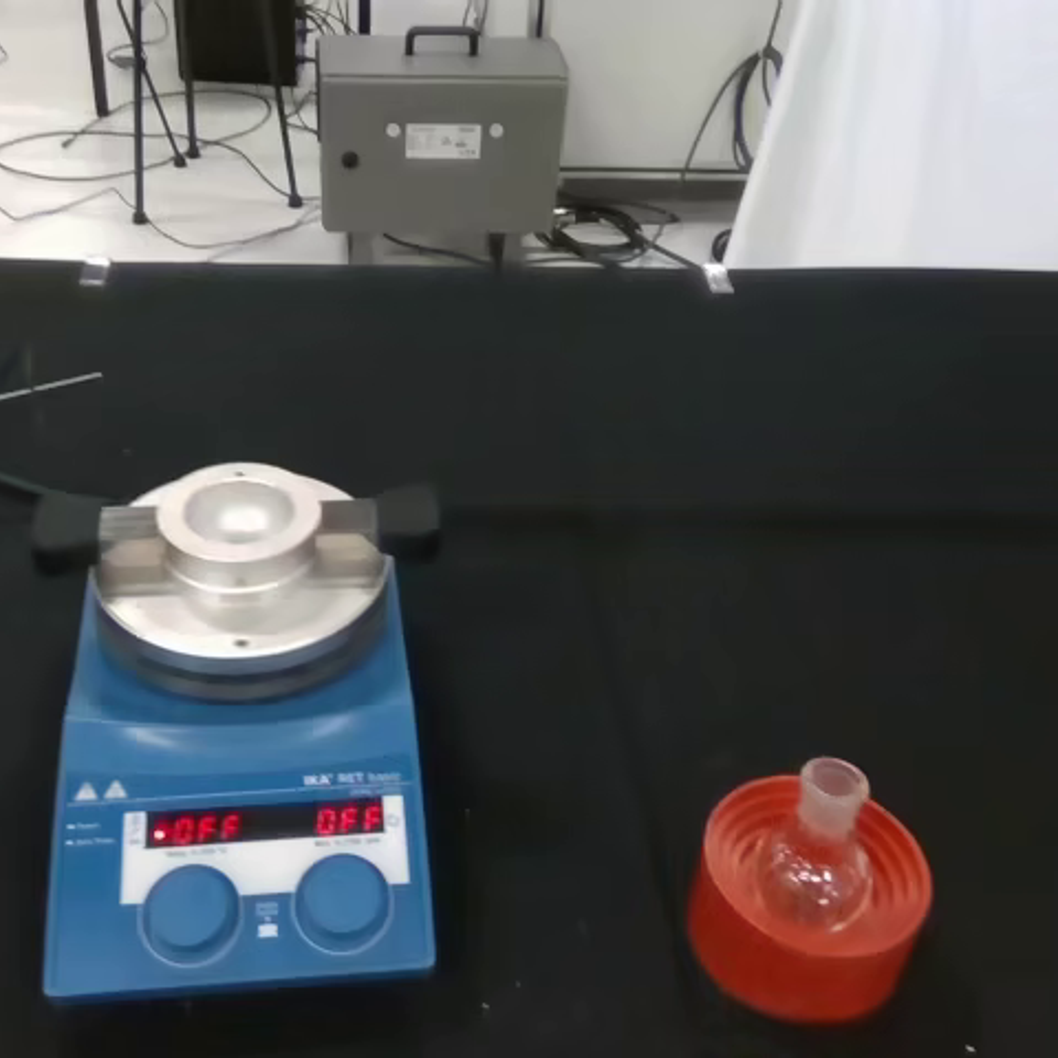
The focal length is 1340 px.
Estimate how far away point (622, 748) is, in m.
0.685
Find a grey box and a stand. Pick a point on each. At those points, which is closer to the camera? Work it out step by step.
Grey box: at (441, 135), depth ≈ 224.5 cm
Stand: at (794, 973), depth ≈ 55.1 cm
Depths: 55.1 < 224.5
Closer to the camera: stand
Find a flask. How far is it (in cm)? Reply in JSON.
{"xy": [812, 862], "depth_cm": 56.4}
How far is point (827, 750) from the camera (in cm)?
69.0
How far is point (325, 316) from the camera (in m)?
1.013
